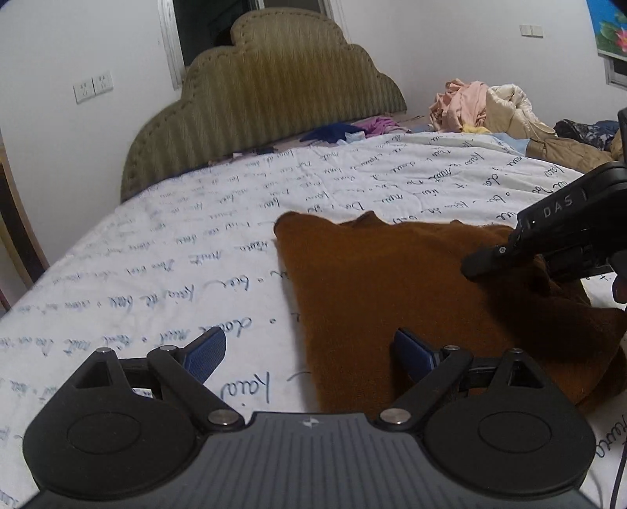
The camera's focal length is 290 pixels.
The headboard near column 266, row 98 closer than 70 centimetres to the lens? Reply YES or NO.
NO.
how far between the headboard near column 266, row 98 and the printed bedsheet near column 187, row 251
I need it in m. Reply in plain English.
Measured in 3D, the distance from the headboard near column 266, row 98 to the printed bedsheet near column 187, row 251 is 1.249 metres.
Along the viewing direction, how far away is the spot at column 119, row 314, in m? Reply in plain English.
The camera sees the spot at column 119, row 314 at a depth of 0.273 metres.
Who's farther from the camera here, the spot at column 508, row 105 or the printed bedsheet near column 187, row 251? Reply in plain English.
Given the spot at column 508, row 105 and the printed bedsheet near column 187, row 251, the farther one from the lens is the spot at column 508, row 105.
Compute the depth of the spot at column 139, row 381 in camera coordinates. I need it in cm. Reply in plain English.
Seen from the camera, the spot at column 139, row 381 lies at a depth of 8.2 centimetres.
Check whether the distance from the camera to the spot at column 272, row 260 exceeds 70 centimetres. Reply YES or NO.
NO.
